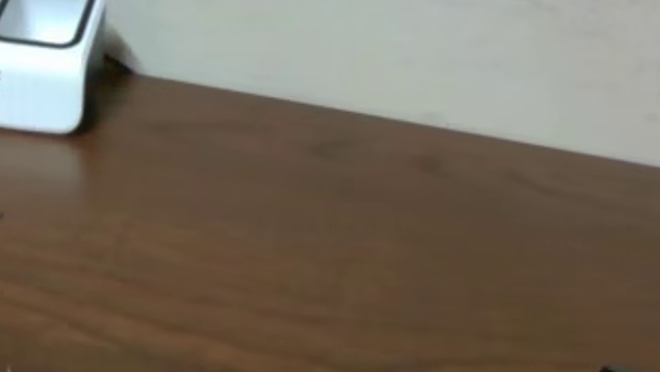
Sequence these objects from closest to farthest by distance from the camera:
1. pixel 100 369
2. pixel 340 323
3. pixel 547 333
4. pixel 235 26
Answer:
pixel 100 369 → pixel 340 323 → pixel 547 333 → pixel 235 26

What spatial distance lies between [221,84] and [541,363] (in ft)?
1.23

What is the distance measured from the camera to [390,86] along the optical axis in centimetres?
59.3

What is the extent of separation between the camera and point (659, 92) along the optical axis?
585 millimetres

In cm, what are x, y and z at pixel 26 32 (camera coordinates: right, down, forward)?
(-23.3, -11.8, 47.1)

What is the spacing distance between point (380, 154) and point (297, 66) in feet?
0.38

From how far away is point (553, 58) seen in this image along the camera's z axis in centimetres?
57.4

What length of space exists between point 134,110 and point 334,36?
186 millimetres

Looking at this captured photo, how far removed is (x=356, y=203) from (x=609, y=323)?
0.572 ft

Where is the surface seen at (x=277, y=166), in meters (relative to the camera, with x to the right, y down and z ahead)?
(-0.042, -0.015, 0.496)

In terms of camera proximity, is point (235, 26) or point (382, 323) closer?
point (382, 323)

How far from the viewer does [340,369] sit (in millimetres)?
329

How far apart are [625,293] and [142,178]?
0.33m

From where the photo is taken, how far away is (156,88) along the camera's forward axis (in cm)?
57.6

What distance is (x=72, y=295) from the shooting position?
333 mm

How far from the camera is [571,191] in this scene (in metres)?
0.55

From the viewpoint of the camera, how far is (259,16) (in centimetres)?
56.8

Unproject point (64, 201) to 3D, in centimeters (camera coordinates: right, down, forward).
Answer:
(-17.3, 1.0, 40.3)

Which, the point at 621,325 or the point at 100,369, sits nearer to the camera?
the point at 100,369

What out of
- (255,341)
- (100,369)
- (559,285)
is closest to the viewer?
(100,369)

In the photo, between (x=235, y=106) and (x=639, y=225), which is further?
(x=235, y=106)

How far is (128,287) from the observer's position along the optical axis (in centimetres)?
34.7

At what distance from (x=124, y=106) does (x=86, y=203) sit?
15.5cm
